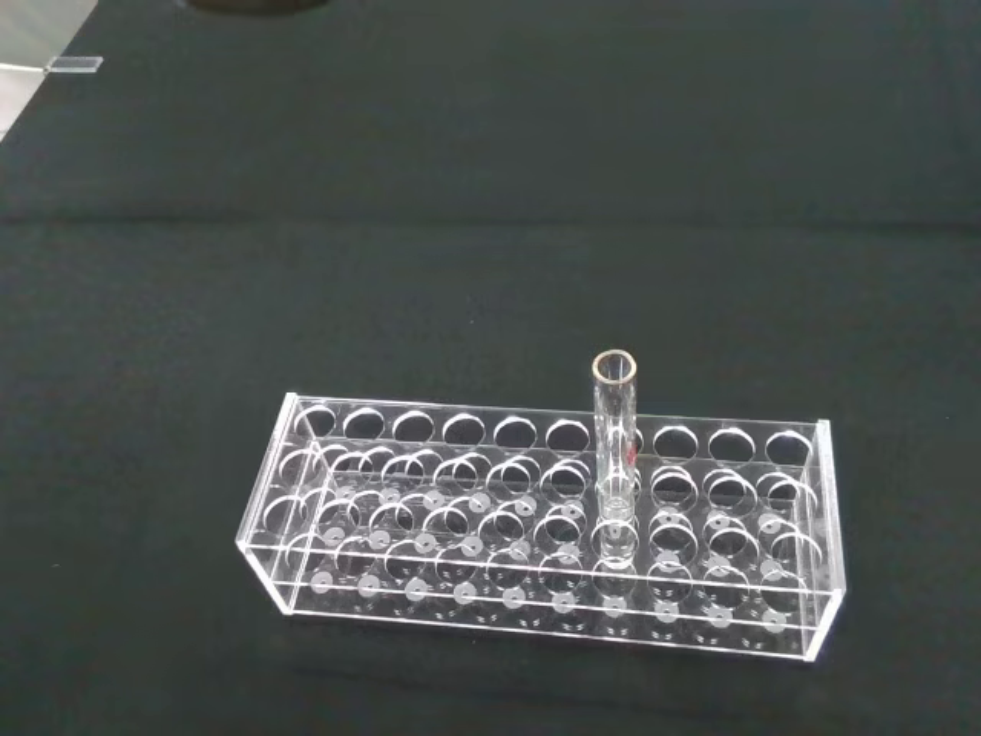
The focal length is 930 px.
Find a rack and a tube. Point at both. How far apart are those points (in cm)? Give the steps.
Rack: at (535, 529), depth ≈ 44.5 cm
Tube: at (616, 445), depth ≈ 37.4 cm
Gap across the image ≈ 5.5 cm
Depth gap = 44.5 - 37.4 = 7.1 cm
Straight-line distance = √(gap across the image² + depth gap²) = √(5.5² + 7.1²) = 9.0 cm
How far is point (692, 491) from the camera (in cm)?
42.3
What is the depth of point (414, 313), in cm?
57.2
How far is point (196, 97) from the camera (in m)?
0.729
